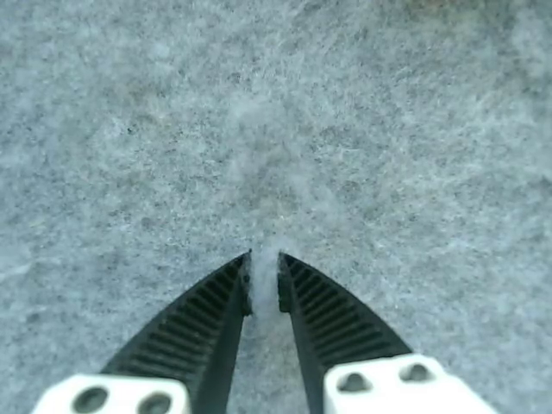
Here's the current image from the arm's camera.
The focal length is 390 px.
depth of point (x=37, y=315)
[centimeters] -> 14.3 cm
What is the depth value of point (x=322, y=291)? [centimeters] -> 10.9 cm
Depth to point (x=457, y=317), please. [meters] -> 0.130 m
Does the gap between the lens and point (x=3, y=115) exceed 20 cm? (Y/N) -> N
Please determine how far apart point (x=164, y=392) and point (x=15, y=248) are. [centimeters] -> 10.9 cm
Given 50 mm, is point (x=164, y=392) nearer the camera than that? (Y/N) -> N
